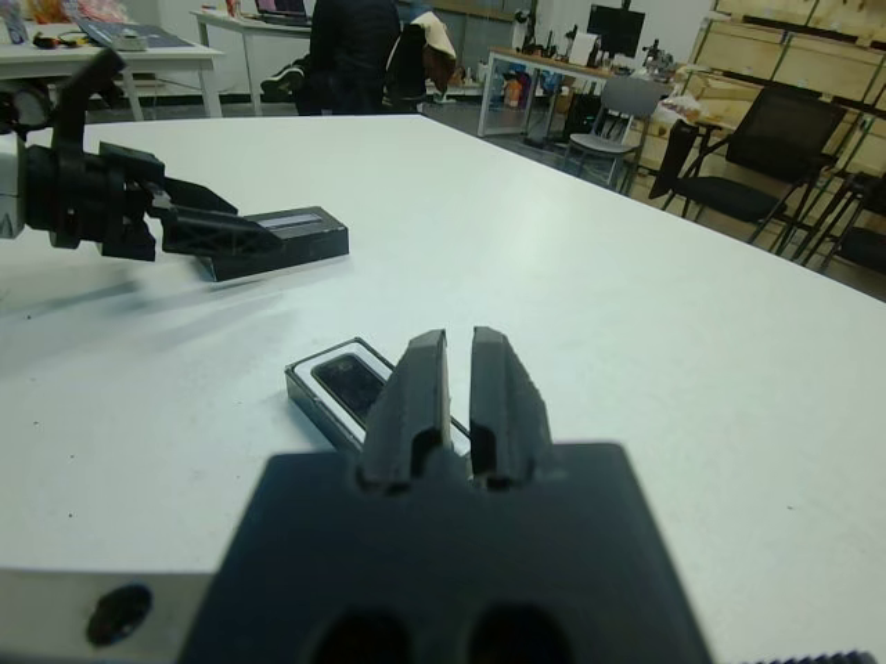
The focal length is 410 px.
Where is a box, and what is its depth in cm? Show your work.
Pixel: (309, 389)
Opposite edges: (311, 421), (381, 356)
Size in pixels = √((381 - 311)² + (421 - 356)²) = 96 px
True size ≈ 5.1 cm
Depth = focal length · true size / size in pixels = 410 · 5.1 / 96 = 21.8 cm
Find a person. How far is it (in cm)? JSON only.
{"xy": [352, 56], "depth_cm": 193.1}
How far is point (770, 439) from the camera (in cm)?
25.8
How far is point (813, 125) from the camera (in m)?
1.880
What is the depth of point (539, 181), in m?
0.619
